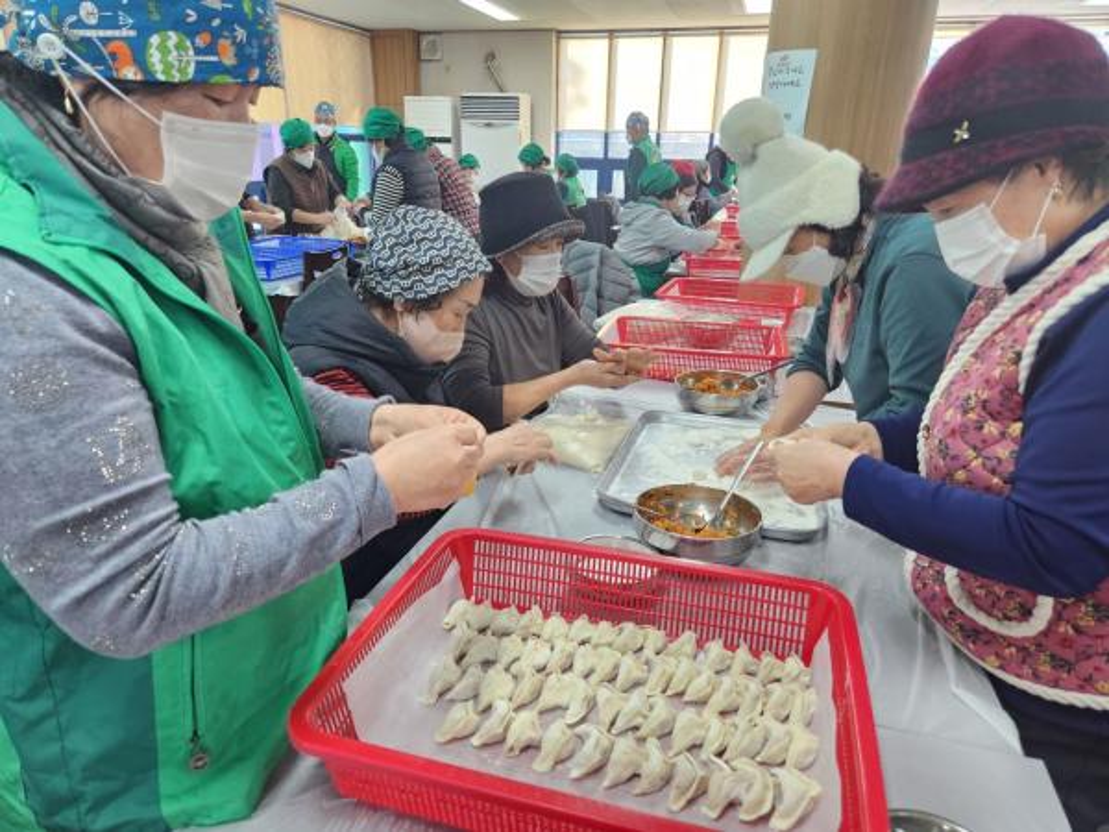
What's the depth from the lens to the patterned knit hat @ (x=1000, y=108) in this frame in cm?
93.4
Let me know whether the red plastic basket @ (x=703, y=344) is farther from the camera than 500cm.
no
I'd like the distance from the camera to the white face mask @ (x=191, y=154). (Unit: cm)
84.9
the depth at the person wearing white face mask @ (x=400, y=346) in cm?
143.7
